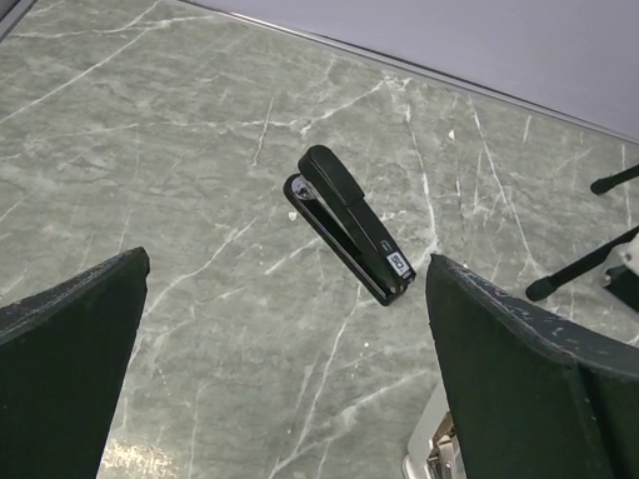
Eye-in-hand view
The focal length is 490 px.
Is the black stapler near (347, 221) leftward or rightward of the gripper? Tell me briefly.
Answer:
Hmm, right.
